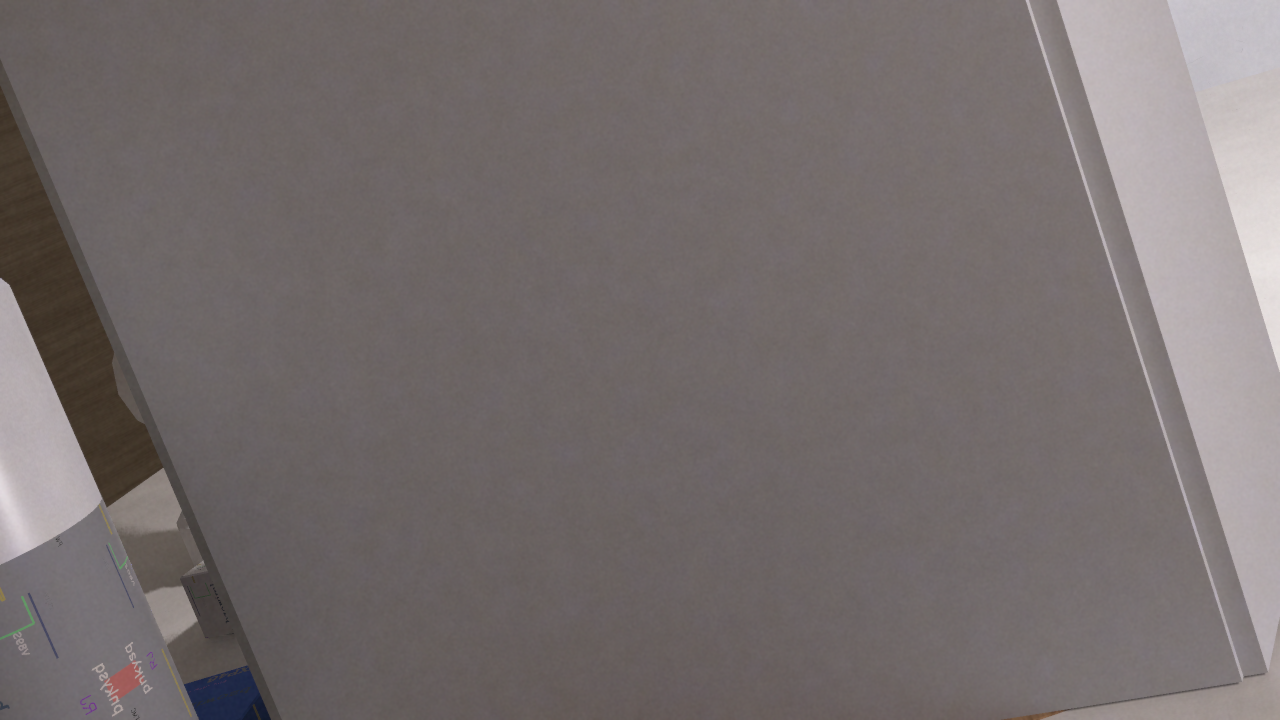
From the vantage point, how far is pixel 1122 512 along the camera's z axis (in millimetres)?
630

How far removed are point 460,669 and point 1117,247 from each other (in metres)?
0.28

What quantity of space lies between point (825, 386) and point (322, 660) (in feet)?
0.74

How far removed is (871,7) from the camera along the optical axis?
0.61 m

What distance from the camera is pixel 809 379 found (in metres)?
0.65

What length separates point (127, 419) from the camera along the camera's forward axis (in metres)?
4.12

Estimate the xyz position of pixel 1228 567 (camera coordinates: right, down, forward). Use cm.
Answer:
(17.6, 6.2, 62.7)

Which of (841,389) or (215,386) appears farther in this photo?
(215,386)

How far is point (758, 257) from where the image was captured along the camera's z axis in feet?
2.12

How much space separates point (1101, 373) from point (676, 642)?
0.17 m

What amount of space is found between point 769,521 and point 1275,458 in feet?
0.60

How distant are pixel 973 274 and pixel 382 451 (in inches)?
8.60

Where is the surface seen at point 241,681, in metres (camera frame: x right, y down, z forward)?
(-0.170, 0.137, 0.896)

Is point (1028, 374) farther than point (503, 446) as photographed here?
No

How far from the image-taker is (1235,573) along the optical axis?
0.63 meters

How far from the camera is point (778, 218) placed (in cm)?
63.8

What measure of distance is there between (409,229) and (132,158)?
0.347 ft

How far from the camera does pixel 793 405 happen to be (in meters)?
0.66

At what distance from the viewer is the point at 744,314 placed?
653mm

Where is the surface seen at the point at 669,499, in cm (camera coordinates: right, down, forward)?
(1.0, 4.6, 68.5)

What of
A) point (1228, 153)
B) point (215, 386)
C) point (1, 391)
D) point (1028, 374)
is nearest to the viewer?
point (1028, 374)

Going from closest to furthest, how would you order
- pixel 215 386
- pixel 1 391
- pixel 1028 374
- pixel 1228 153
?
pixel 1028 374 < pixel 1 391 < pixel 215 386 < pixel 1228 153

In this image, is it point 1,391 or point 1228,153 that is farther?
point 1228,153
